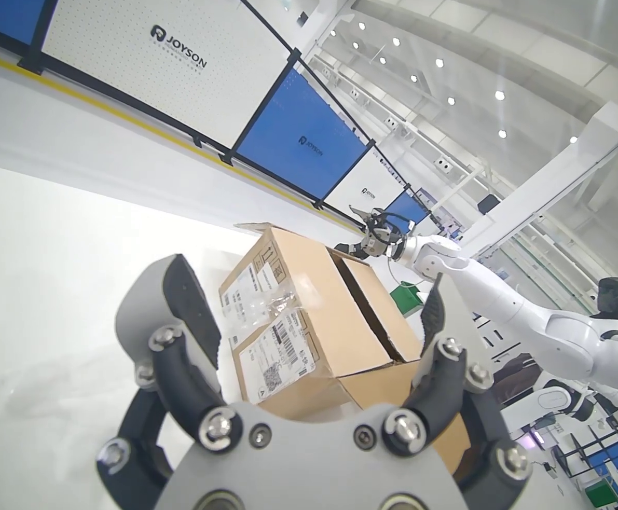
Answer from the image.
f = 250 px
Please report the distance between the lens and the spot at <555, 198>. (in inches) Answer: 185.6 in
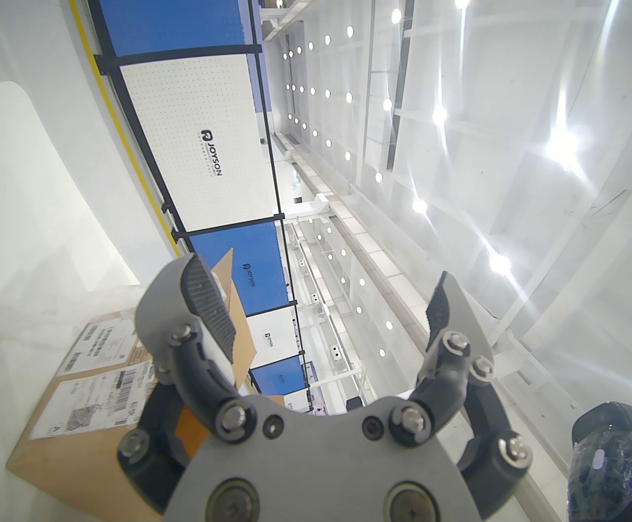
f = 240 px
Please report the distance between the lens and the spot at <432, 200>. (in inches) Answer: 212.4 in
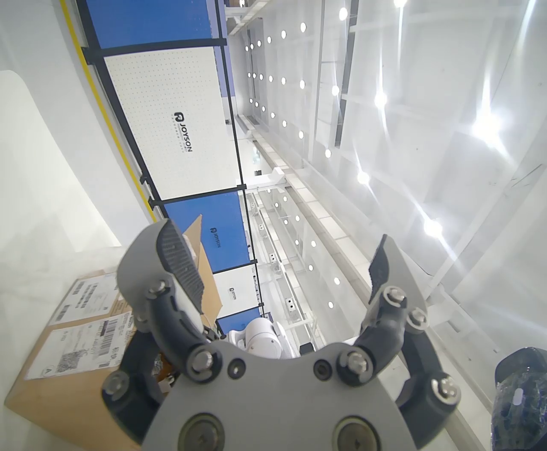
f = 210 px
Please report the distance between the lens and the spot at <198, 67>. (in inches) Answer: 71.9 in
